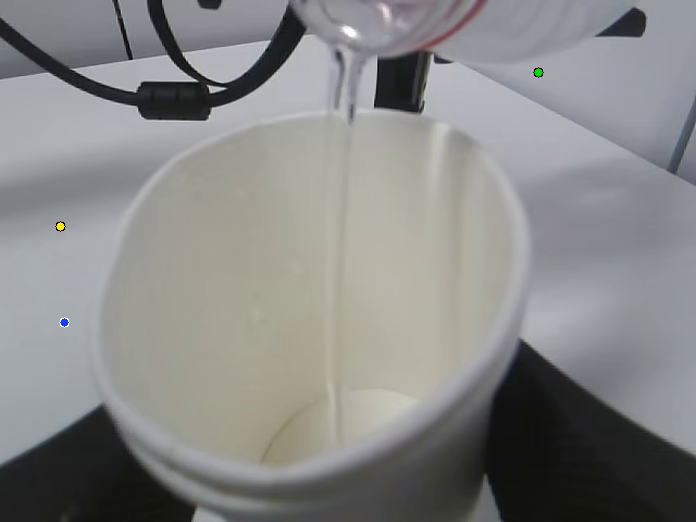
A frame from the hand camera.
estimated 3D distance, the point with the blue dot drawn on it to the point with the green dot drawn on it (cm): 41.5
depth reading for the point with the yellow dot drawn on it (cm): 35.0
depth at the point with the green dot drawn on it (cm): 47.3
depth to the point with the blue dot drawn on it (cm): 27.6
